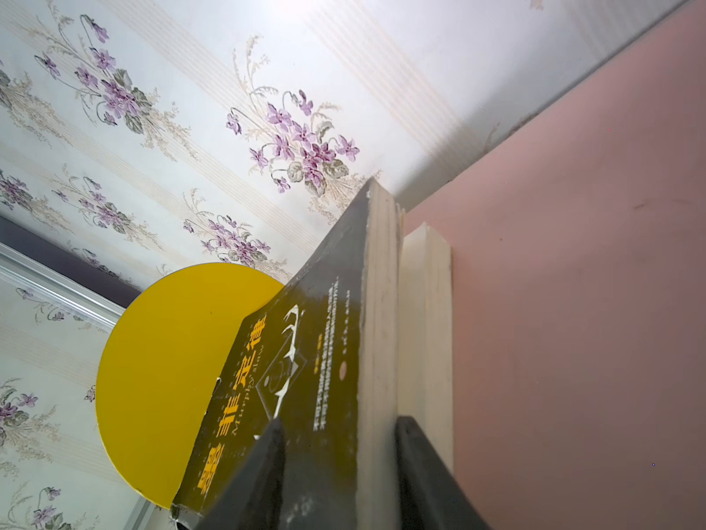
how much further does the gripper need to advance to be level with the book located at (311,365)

About 0.033 m.

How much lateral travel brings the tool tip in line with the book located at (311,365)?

0.009 m left.

